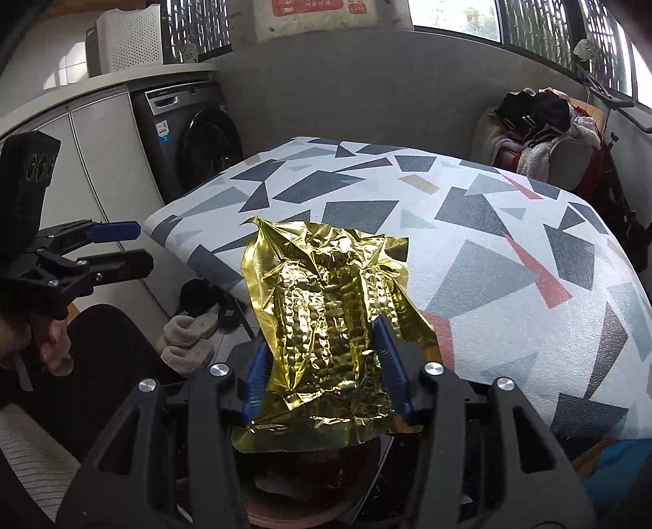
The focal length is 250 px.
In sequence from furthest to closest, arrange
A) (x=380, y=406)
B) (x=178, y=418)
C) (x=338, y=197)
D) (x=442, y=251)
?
1. (x=338, y=197)
2. (x=442, y=251)
3. (x=380, y=406)
4. (x=178, y=418)

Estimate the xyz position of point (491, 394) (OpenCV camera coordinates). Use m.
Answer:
(0.055, 0.044, 0.061)

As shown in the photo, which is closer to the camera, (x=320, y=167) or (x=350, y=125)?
(x=320, y=167)

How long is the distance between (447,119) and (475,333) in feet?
4.194

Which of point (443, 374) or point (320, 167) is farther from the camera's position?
point (320, 167)

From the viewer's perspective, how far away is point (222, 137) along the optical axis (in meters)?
1.055

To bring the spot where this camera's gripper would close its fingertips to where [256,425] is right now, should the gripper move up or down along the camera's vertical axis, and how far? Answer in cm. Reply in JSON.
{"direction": "down", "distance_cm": 3.4}

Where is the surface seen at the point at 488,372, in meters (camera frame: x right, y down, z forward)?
(0.126, 0.087, 0.151)

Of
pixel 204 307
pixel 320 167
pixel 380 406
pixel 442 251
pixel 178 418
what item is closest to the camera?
pixel 178 418

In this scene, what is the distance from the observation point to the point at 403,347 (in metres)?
0.090

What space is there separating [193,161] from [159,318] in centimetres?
67.0

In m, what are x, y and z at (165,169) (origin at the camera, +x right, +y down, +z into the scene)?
(-0.581, -0.331, 0.730)

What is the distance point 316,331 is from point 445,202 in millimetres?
335

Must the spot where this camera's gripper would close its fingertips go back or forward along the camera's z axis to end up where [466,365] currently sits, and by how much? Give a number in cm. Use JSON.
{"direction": "forward", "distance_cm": 3.1}

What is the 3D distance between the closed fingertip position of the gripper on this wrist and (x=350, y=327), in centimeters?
1.7

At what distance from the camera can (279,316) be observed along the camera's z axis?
113mm

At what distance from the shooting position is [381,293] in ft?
0.420

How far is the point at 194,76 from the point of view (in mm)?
818

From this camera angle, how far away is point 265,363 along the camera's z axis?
88mm

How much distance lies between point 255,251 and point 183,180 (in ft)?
3.027

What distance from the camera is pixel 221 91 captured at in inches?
39.53

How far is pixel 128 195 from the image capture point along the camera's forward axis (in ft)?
2.012

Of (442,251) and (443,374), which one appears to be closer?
(443,374)

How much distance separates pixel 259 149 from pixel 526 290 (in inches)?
53.68

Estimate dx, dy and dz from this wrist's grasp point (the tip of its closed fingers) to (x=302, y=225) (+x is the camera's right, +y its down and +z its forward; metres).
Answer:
(-0.015, -0.057, 0.016)

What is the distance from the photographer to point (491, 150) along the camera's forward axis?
2.956 feet

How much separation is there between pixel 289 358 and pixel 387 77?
4.279ft
